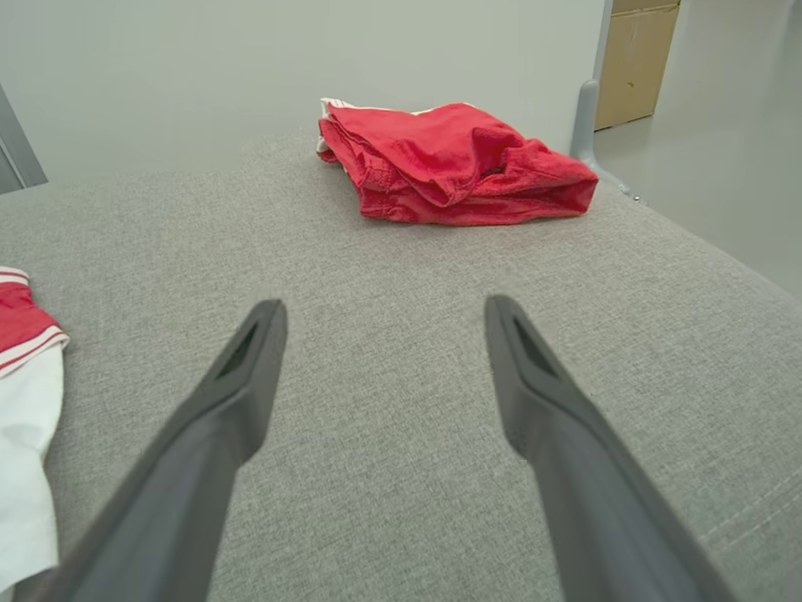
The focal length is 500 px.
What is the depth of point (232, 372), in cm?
8.7
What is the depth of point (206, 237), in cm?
32.3
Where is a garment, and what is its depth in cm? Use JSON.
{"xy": [444, 166], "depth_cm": 30.4}
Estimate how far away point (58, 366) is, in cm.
23.1
